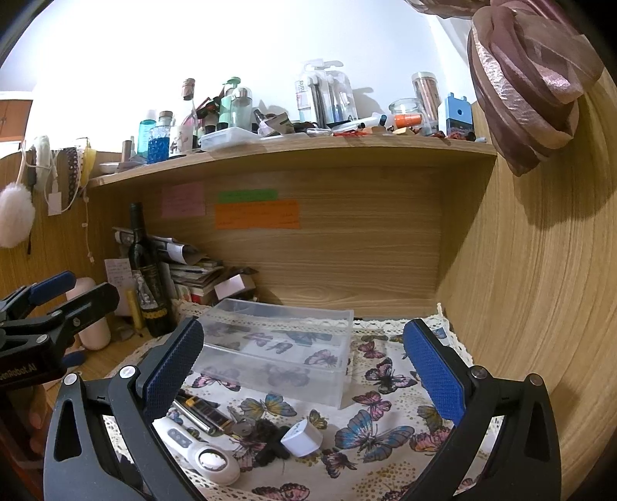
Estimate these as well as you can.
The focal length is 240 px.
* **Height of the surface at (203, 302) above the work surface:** 6.1 centimeters.
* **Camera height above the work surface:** 27.0 centimeters.
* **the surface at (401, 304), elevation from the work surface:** 2.2 centimeters.
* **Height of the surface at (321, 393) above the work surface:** 2.5 centimeters.
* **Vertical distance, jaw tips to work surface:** 20.3 centimeters.
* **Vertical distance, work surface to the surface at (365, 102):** 48.9 centimeters.
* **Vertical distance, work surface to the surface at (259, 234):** 18.8 centimeters.
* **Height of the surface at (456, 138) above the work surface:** 35.2 centimeters.
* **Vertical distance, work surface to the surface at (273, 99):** 51.3 centimeters.
